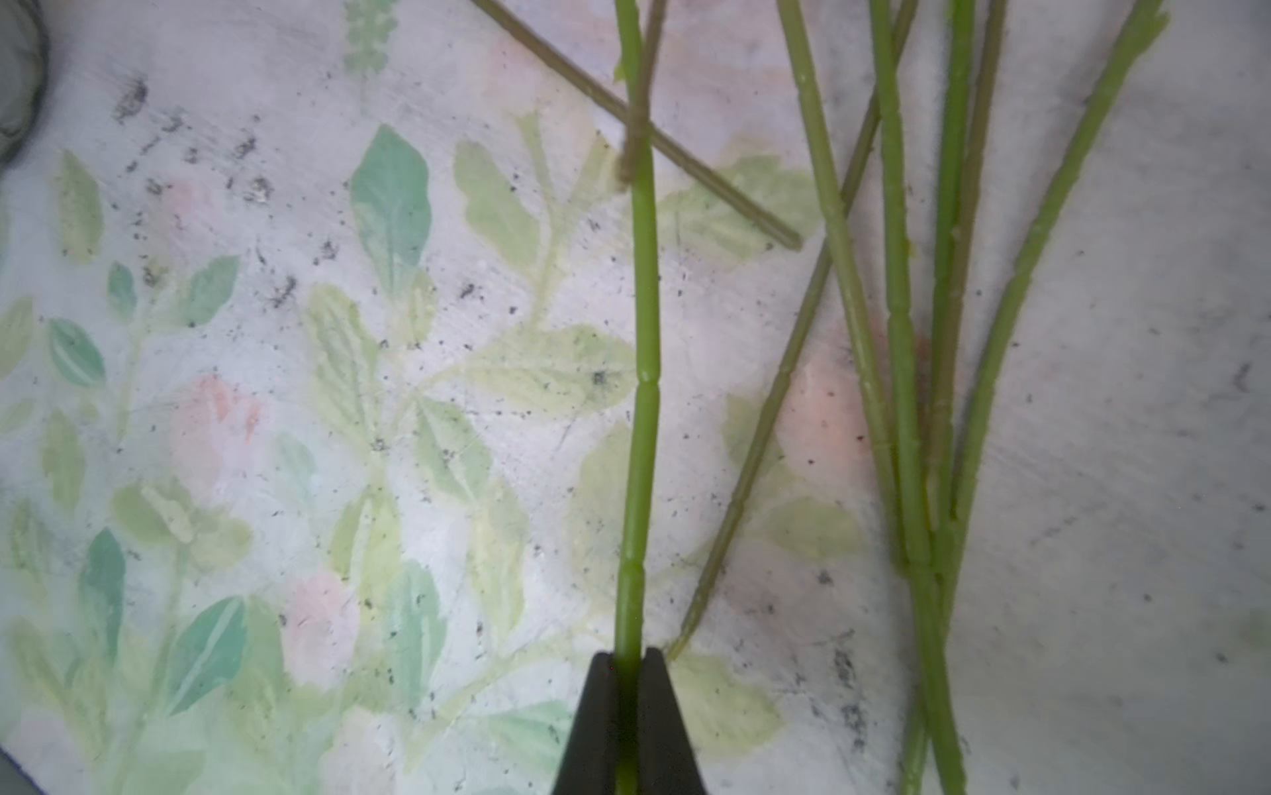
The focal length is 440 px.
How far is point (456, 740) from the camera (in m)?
0.148
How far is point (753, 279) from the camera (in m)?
0.132
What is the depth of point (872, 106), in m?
0.126
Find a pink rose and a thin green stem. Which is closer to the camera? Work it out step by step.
Pink rose: pixel (320, 631), depth ≈ 15.8 cm
Thin green stem: pixel (774, 227), depth ≈ 13.1 cm
Depths: 13.1 < 15.8
Closer: thin green stem
